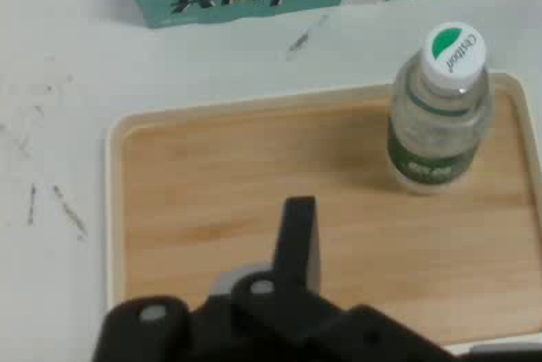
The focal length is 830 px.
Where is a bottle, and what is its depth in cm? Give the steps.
Position in the image: (440, 124)
Opposite edges: (393, 97), (489, 111)
Size in the image = √((489 − 393)² + (111 − 97)²) = 97 px
Physical size ≈ 5.5 cm
Depth = focal length × physical size / size in the image = 830 × 5.5 / 97 = 47.1 cm
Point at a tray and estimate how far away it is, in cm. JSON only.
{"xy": [224, 200], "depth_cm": 57.8}
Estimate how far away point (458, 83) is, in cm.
41.7
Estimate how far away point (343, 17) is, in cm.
63.2
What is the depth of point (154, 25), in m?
0.62
